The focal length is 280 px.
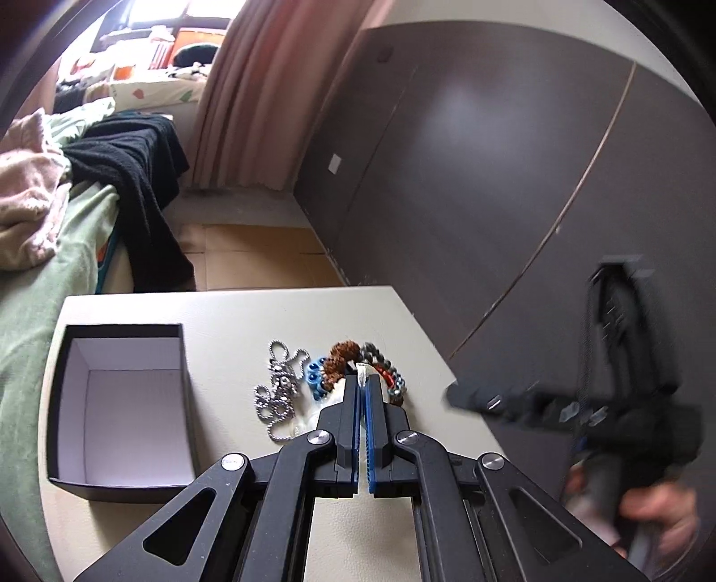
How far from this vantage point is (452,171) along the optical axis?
26.03 inches

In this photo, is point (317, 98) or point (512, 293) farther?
point (317, 98)

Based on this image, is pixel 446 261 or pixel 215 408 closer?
pixel 215 408

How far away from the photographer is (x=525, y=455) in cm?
50.9

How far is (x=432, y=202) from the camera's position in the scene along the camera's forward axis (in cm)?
73.3

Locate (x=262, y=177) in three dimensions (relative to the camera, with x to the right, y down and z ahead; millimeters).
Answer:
(-554, -753, 1354)

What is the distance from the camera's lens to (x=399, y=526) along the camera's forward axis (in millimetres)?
164

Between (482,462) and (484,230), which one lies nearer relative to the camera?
(482,462)

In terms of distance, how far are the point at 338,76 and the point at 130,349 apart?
5.065 feet

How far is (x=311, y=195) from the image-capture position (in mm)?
1360

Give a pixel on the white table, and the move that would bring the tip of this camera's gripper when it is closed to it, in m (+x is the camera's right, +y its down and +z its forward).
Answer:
[269, 314], offset (-0.094, -0.031, 0.145)

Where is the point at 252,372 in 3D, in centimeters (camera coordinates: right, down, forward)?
(-9.3, 5.4, 22.1)

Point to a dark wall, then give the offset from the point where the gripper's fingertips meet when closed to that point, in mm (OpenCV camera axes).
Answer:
(492,157), offset (332, -418, 423)

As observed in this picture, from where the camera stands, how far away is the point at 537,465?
47.7 cm

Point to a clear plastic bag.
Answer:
(309, 419)

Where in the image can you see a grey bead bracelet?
[387, 367]

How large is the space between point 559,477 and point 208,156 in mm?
1808

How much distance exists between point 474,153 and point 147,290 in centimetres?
97.4

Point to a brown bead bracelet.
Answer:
[343,358]

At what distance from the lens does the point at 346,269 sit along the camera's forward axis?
3.682 ft

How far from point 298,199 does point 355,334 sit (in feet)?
4.66

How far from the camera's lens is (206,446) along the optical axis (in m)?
0.16

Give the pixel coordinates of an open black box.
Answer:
(123, 412)
